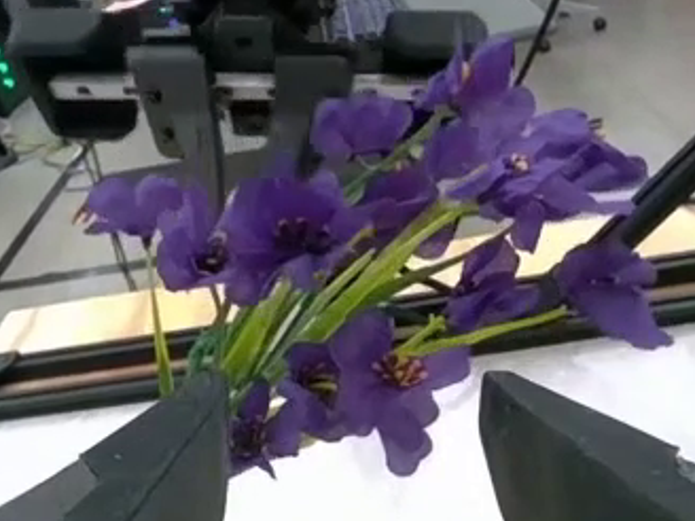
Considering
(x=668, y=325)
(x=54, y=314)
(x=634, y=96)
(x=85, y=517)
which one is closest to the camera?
(x=85, y=517)

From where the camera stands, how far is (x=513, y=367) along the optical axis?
20.93 inches

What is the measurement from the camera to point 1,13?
5.080 m

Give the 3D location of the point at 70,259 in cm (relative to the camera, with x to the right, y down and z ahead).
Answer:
(-114.7, -0.4, 276.8)

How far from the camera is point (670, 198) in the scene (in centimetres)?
49.1

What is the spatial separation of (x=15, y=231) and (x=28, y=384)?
2.798 meters

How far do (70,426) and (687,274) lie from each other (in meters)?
0.524

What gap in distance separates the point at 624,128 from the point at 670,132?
0.181 metres

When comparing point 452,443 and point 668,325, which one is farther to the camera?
point 668,325

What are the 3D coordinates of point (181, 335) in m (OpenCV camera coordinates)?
(-0.152, 0.069, 0.614)

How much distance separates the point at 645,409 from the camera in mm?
477

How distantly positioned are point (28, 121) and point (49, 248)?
202.9 centimetres

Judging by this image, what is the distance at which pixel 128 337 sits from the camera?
62.3 centimetres

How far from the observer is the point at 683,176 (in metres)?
0.486

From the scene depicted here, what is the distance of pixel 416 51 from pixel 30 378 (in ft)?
1.667

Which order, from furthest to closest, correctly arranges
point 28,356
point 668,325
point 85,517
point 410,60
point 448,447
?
1. point 28,356
2. point 668,325
3. point 448,447
4. point 410,60
5. point 85,517

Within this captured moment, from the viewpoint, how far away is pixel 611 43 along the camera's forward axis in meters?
3.793

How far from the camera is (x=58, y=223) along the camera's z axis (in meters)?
3.100

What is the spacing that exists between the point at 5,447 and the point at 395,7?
98.8 centimetres

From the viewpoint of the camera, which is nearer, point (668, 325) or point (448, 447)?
point (448, 447)

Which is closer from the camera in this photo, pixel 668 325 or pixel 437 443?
pixel 437 443

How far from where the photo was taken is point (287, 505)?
0.455m

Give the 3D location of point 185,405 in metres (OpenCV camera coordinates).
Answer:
(-0.021, 0.019, 0.089)
